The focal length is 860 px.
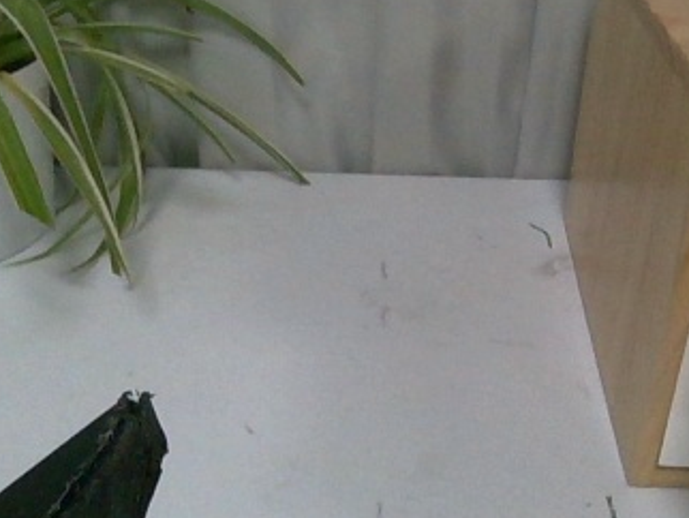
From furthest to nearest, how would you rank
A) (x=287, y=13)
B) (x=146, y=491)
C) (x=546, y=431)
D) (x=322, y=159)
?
(x=322, y=159)
(x=287, y=13)
(x=546, y=431)
(x=146, y=491)

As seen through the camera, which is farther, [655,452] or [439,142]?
[439,142]

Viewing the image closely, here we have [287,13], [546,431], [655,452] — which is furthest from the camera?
[287,13]

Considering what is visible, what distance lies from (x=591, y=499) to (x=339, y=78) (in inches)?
14.99

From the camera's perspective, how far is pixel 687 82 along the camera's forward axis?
0.344 m

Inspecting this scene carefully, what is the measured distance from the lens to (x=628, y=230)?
444mm

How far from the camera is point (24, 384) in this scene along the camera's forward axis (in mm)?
506

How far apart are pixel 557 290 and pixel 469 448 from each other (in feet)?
0.543

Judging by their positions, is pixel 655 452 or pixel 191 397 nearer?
pixel 655 452

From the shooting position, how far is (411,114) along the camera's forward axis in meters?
0.682

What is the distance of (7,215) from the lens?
23.04 inches

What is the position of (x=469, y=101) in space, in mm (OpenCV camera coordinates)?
(100, -125, 671)

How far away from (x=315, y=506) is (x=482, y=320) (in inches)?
7.19

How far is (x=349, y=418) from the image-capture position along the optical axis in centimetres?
48.0

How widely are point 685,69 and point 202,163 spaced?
18.25 inches

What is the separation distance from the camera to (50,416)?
19.06 inches

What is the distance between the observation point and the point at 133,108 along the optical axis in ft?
2.270

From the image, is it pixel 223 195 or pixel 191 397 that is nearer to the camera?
pixel 191 397

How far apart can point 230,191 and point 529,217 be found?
0.241 metres

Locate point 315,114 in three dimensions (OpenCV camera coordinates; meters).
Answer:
(-0.023, -0.116, 0.689)

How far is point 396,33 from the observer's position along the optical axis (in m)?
0.638

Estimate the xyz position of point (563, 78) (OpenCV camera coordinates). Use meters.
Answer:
(0.167, -0.138, 0.636)

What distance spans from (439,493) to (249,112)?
1.211 ft
